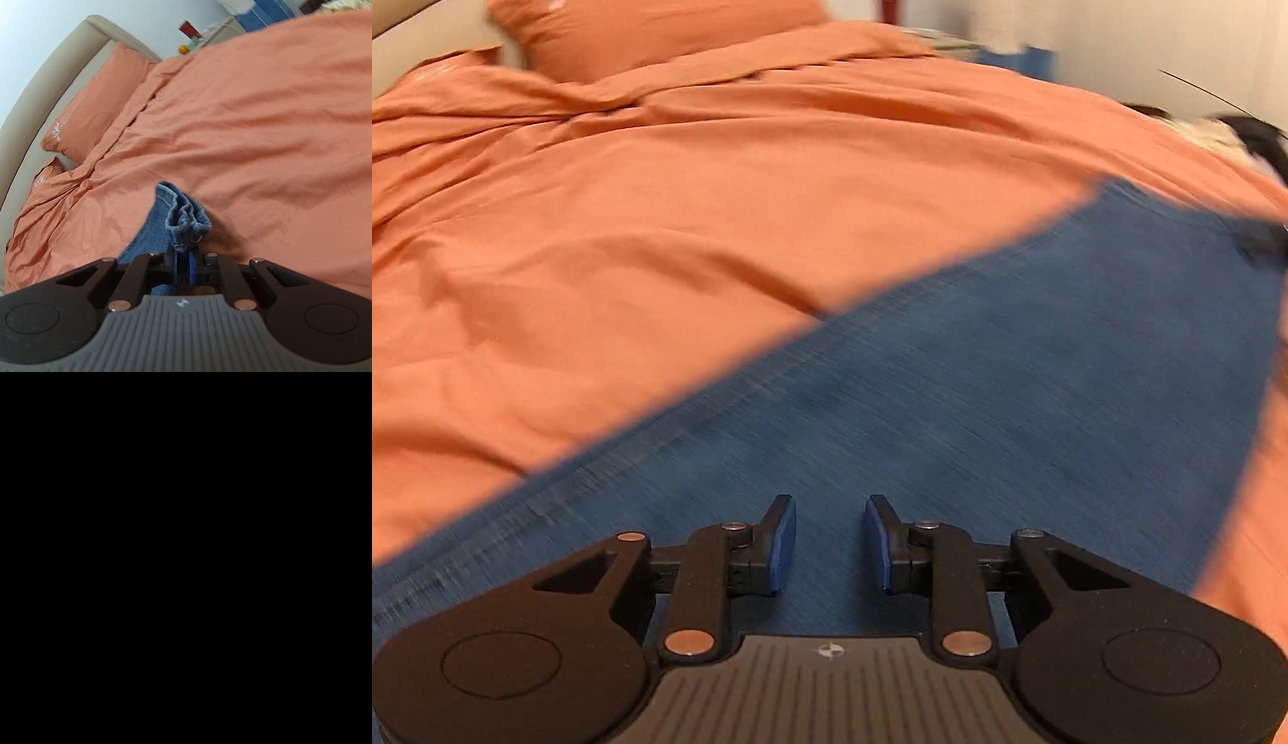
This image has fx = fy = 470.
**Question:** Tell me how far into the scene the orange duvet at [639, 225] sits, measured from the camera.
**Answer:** around 0.299 m

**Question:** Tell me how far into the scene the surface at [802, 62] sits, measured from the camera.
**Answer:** around 0.630 m

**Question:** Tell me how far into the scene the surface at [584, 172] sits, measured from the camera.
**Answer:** around 0.381 m

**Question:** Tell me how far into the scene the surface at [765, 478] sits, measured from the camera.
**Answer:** around 0.154 m

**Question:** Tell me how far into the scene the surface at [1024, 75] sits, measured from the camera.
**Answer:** around 1.375 m

